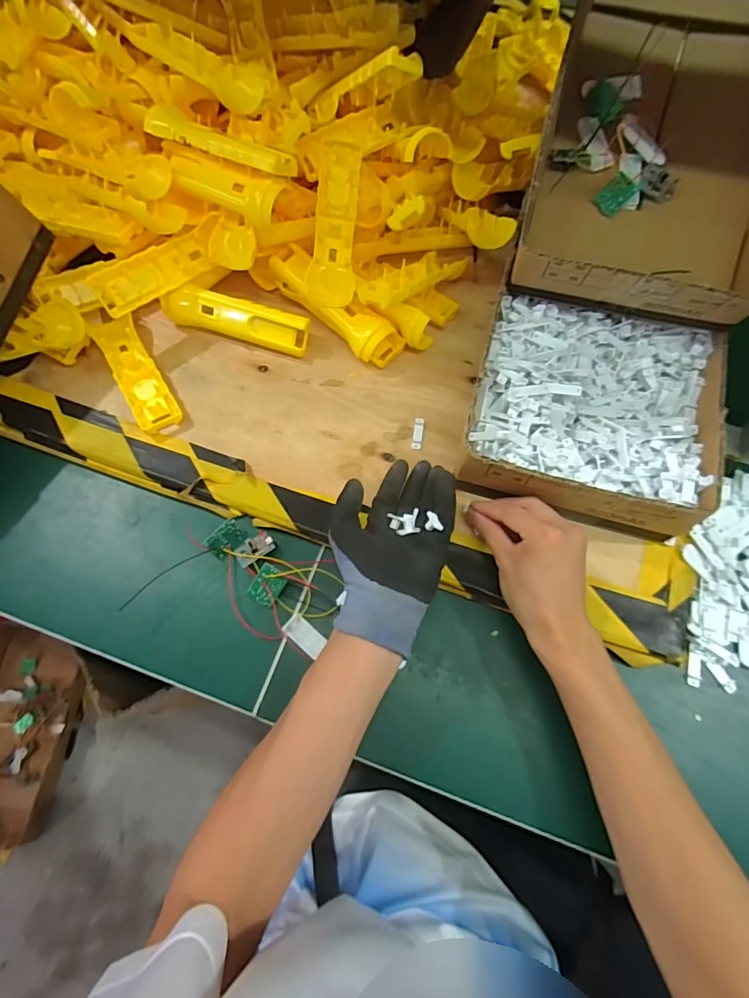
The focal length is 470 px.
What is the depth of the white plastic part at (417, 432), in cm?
49.3
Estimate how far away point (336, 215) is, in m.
0.486
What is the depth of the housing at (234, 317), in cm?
52.4
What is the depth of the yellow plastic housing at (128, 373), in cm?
50.1
